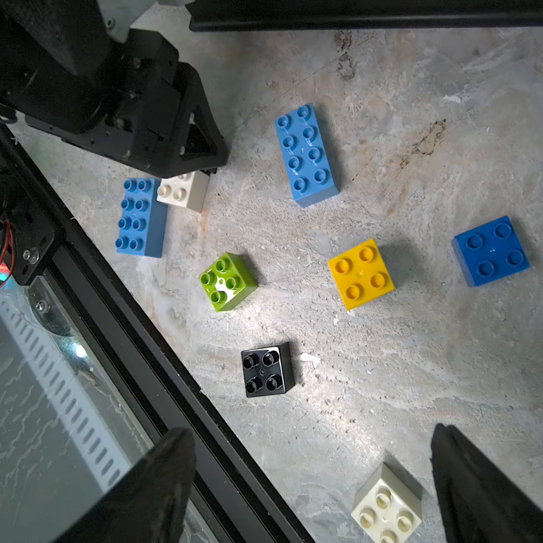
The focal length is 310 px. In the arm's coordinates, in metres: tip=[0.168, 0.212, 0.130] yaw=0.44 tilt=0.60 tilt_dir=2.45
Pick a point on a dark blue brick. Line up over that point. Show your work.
Dark blue brick: pixel (490, 249)
Where the gripper would land: (360, 358)
Offset right in the picture ≈ 0.079 m
Offset up in the picture ≈ 0.068 m
Picture right, in the arm's axes = (cos(yaw), sin(yaw)) = (cos(0.44), sin(0.44)) = (0.905, 0.426)
Picture up, in the arm's axes = (-sin(yaw), cos(yaw)) = (-0.426, 0.905)
Move = offset right × picture right + offset up × picture up = 0.079 × (0.905, 0.426) + 0.068 × (-0.426, 0.905) = (0.043, 0.095) m
Target = tip + move = (0.168, 0.212) + (0.043, 0.095) = (0.211, 0.307) m
Length of the move = √(0.043² + 0.095²) = 0.104 m
Already lined up (within 0.02 m)? 0.104 ≥ 0.02, so no
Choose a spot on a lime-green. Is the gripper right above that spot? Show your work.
Lime-green: pixel (227, 281)
Where the gripper would land: (360, 358)
Offset right in the picture ≈ -0.096 m
Offset up in the picture ≈ 0.051 m
Picture right, in the arm's axes = (cos(yaw), sin(yaw)) = (cos(0.44), sin(0.44)) = (0.905, 0.426)
Picture up, in the arm's axes = (-sin(yaw), cos(yaw)) = (-0.426, 0.905)
Move = offset right × picture right + offset up × picture up = -0.096 × (0.905, 0.426) + 0.051 × (-0.426, 0.905) = (-0.109, 0.005) m
Target = tip + move = (0.168, 0.212) + (-0.109, 0.005) = (0.059, 0.217) m
Length of the move = √((-0.109)² + 0.005²) = 0.109 m
Lined up (within 0.02 m)? 0.109 ≥ 0.02, so no
